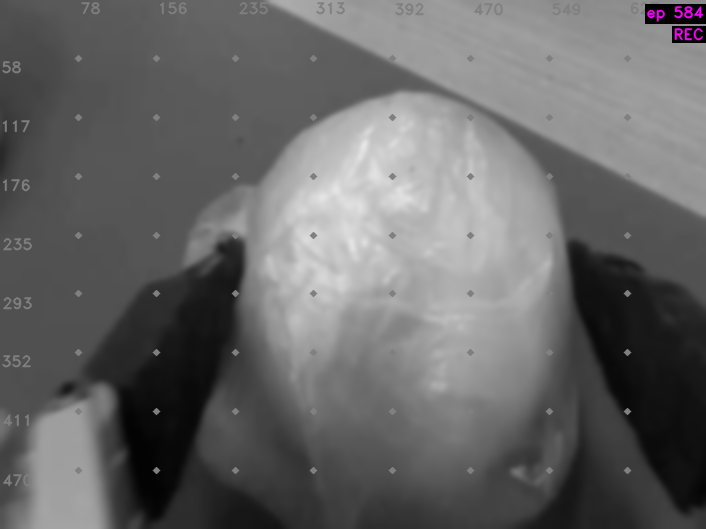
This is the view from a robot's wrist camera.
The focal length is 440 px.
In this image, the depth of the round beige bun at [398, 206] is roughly 10 centimeters.
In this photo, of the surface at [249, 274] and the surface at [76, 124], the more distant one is the surface at [76, 124].
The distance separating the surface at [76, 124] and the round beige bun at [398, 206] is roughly 15 centimeters.
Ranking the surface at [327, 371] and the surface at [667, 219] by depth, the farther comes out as the surface at [667, 219].
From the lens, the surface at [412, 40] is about 24 centimeters away.
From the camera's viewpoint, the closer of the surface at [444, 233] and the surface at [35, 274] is the surface at [444, 233].
